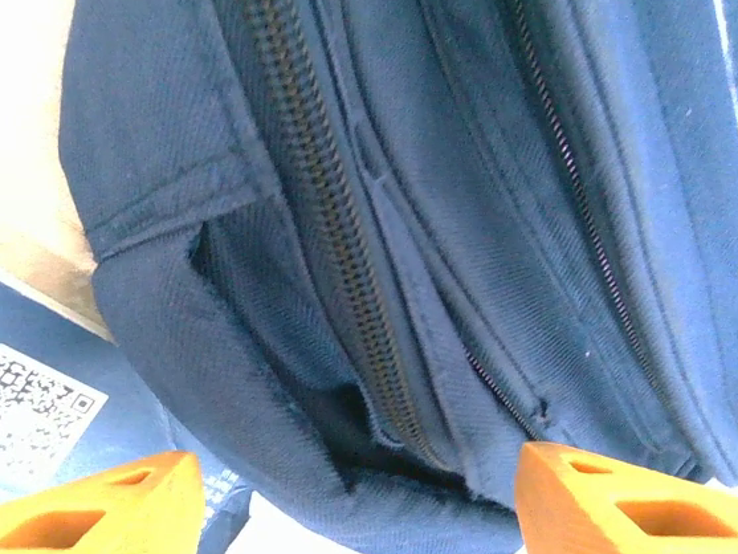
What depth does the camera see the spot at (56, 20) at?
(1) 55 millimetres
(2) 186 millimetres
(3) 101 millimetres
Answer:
3
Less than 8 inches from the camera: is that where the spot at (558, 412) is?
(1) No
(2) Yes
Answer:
2
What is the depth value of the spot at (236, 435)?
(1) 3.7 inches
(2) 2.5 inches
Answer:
1
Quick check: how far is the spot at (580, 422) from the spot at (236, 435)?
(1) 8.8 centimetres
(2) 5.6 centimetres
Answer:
1
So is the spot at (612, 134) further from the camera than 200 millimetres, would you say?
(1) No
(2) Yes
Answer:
1
